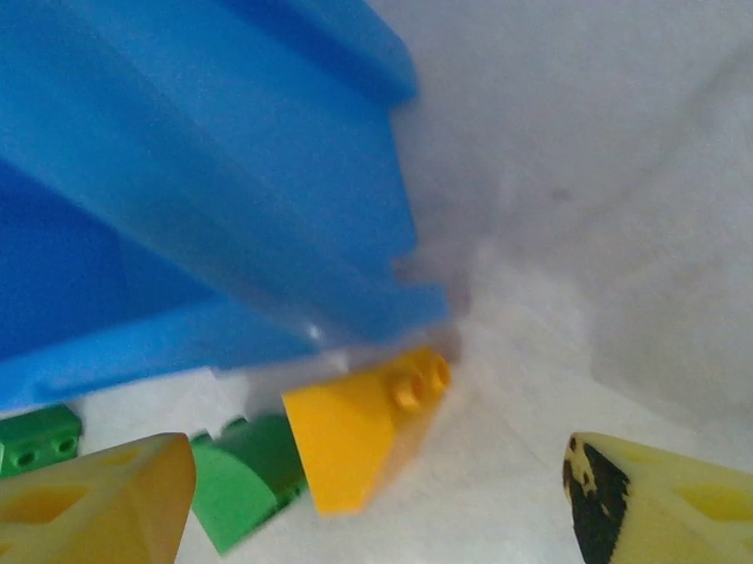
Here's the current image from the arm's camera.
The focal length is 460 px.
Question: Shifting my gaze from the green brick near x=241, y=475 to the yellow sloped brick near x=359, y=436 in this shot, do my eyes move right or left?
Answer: right

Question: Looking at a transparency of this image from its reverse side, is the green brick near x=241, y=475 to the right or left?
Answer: right

